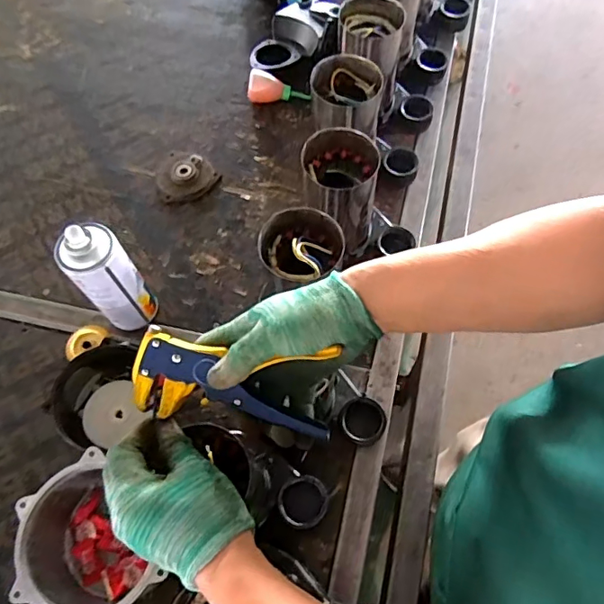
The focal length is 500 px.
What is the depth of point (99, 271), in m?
0.57
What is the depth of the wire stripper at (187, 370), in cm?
42.0
